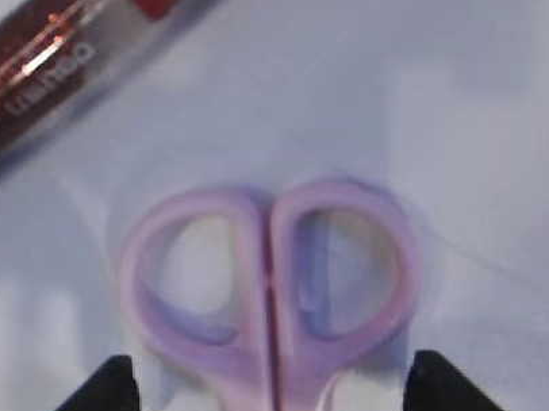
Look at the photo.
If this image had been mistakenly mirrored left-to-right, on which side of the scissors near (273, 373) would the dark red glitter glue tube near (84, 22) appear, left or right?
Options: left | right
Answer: right
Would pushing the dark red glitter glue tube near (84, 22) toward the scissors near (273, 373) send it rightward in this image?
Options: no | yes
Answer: yes
